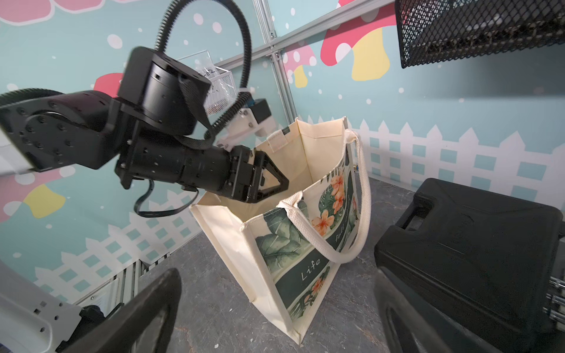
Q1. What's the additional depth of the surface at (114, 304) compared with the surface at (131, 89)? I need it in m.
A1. About 0.349 metres

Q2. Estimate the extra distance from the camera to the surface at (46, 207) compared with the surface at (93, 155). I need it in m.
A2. About 0.320 metres

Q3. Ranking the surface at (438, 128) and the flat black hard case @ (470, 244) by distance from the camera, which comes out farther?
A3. The surface at (438, 128)

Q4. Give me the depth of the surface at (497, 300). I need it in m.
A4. About 0.252 metres

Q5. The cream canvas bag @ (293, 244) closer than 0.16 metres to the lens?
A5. Nope

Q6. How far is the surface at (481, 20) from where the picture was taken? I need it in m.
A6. About 0.204 metres

